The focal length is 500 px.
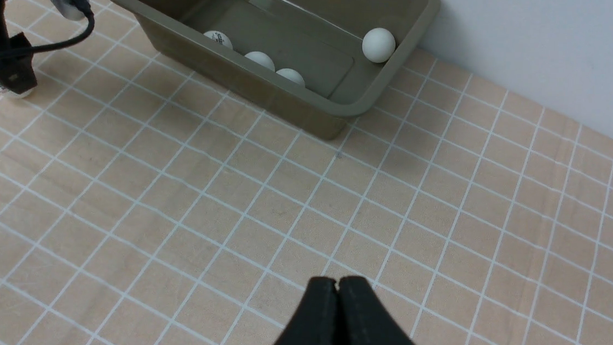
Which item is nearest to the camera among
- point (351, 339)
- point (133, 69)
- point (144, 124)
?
point (351, 339)

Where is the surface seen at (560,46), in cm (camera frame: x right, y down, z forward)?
(28.0, -13.9, 54.8)

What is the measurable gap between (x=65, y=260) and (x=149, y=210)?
8.3 cm

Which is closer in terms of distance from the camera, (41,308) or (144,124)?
(41,308)

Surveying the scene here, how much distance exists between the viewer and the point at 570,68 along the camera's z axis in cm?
55.9

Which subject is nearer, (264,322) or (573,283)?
(264,322)

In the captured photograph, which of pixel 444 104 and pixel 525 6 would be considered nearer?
pixel 525 6

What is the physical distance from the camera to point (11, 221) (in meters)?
0.461

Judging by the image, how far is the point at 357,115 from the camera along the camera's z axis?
1.494 feet

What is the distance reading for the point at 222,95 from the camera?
56.3cm

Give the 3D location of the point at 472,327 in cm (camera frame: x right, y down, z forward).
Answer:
(15.3, 14.2, 45.2)

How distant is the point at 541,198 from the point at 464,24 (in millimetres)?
219

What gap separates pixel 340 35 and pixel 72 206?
0.366 metres

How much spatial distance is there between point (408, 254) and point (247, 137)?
8.23 inches

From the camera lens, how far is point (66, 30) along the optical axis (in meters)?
0.588

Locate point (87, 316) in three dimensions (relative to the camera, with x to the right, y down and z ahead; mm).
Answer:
(-184, 121, 425)

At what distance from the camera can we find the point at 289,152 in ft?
1.747

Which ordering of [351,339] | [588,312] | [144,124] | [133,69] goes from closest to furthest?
[351,339] → [588,312] → [144,124] → [133,69]

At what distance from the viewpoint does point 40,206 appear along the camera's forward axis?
47.1 cm

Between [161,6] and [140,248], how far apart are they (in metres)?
0.284

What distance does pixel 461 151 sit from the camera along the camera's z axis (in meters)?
0.558

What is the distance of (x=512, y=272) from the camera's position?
1.591ft

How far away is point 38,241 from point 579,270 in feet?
1.694
